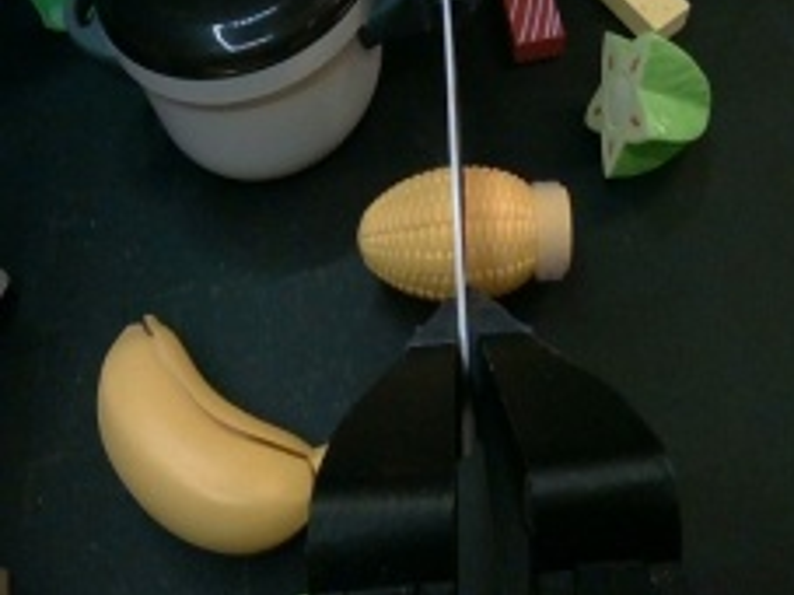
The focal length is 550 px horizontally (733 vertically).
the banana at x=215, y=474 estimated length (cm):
6.8
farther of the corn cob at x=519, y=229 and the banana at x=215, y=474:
corn cob
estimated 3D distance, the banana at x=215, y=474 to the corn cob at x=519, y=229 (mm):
109
